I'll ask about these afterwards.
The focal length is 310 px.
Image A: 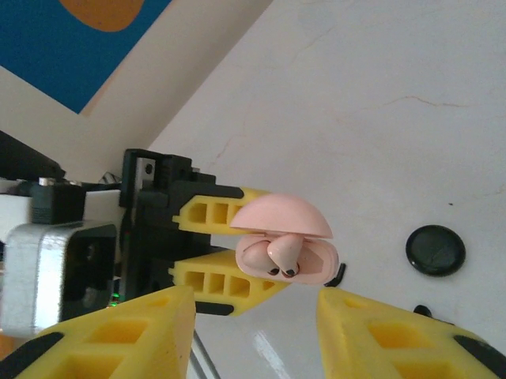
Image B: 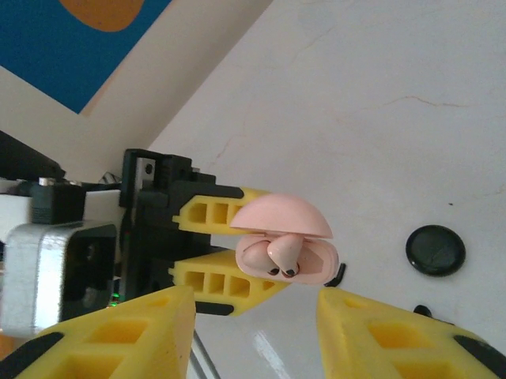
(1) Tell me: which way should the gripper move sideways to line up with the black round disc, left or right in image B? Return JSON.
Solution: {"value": "right"}
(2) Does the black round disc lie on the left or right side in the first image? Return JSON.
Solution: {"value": "right"}
